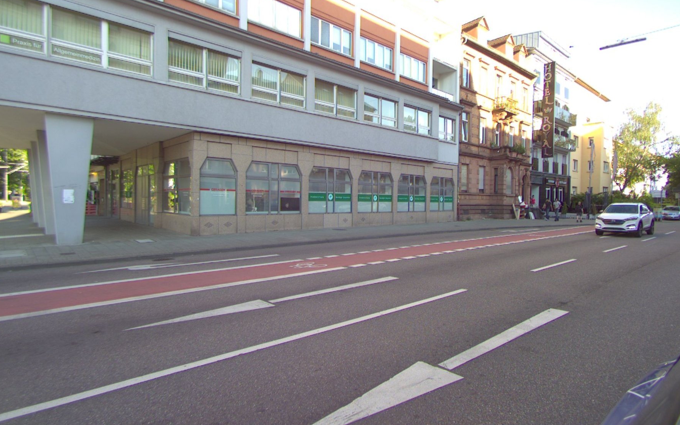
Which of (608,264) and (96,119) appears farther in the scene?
(96,119)

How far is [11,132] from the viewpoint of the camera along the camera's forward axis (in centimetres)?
1554

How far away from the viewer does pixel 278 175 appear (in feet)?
57.1

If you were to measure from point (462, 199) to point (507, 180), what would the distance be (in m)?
5.06

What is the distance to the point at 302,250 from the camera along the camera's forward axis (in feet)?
39.9

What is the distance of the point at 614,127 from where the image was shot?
47773 millimetres

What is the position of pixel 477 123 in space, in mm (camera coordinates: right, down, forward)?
(10666, -6668, 29368)

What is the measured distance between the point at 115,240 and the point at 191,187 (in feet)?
10.6

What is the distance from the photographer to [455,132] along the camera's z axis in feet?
89.3

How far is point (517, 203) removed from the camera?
31508 mm

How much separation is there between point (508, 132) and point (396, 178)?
617 inches

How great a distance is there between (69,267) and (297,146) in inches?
426

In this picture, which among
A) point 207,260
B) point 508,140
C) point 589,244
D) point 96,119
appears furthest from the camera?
point 508,140

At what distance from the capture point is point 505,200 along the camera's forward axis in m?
30.3

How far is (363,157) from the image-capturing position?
21013 mm

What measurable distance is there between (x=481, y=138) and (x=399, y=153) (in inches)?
415

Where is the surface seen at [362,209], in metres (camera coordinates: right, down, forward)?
(1.27, -0.16, 21.23)

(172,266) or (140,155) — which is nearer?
(172,266)

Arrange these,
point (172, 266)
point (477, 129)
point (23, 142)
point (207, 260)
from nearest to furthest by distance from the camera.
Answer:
point (172, 266) → point (207, 260) → point (23, 142) → point (477, 129)

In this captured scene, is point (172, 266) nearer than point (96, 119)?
Yes

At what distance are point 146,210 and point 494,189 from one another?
25454 mm

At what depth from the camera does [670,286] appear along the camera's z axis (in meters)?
6.99

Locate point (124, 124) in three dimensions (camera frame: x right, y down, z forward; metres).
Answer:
(-7.88, -3.10, 13.68)
